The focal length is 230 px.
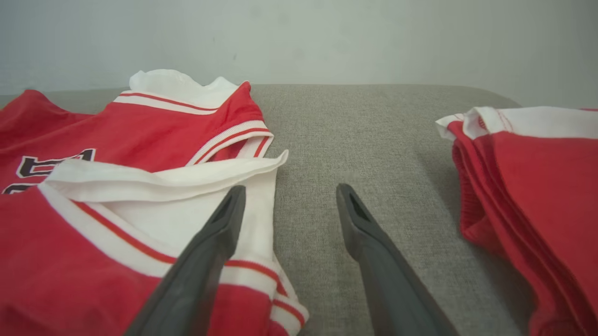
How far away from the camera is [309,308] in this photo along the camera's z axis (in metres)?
0.108

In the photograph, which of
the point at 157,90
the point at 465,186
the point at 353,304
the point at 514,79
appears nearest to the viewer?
the point at 353,304

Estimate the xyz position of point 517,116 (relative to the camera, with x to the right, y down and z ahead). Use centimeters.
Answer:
(12.1, -3.9, 12.4)

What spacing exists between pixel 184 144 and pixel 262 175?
7.9cm

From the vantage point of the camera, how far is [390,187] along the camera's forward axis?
16.3cm

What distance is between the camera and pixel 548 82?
379mm

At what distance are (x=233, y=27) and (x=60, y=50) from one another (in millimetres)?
365

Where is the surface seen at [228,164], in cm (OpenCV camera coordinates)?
(-4.9, -1.5, 15.9)

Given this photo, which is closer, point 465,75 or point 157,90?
point 157,90

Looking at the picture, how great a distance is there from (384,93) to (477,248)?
22.1 cm

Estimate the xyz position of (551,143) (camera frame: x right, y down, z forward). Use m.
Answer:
(0.137, -0.023, 0.119)

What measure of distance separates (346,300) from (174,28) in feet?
1.629

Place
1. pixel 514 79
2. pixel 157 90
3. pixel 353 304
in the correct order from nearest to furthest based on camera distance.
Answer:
pixel 353 304
pixel 157 90
pixel 514 79

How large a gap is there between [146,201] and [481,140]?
204 millimetres

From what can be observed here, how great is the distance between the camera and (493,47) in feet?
1.177

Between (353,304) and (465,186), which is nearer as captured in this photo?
(353,304)

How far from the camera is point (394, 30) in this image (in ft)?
1.190

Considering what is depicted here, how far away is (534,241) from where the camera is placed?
97mm

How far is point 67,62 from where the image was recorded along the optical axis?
446 mm

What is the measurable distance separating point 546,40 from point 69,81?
901mm

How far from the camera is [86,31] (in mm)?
400

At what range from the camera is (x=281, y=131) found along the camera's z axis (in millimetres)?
205

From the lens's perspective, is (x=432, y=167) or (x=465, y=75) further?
(x=465, y=75)
